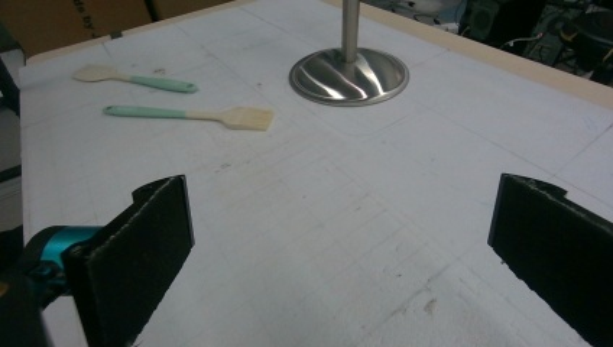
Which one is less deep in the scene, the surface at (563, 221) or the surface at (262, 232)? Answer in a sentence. From the camera's viewpoint, the closer of the surface at (563, 221) and the surface at (262, 232) is the surface at (563, 221).
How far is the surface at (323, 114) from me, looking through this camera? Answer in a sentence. The z-distance from the camera to the surface at (323, 114) is 33.4 cm.
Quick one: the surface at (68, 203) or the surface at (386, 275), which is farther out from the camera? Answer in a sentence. Of the surface at (386, 275) and the surface at (68, 203), the camera is farther from the surface at (68, 203).
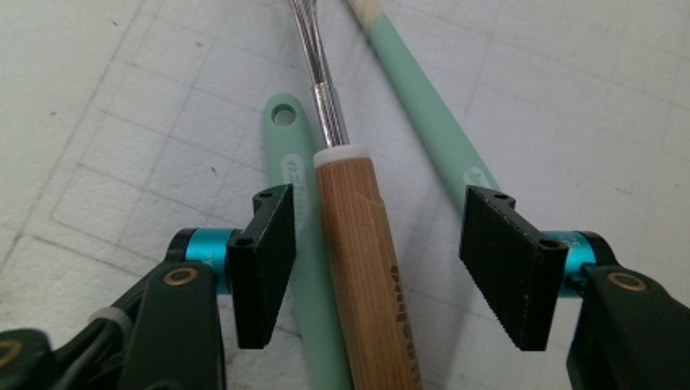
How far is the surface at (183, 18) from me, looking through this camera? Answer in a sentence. The z-distance from the camera to the surface at (183, 18) is 12.8 cm.
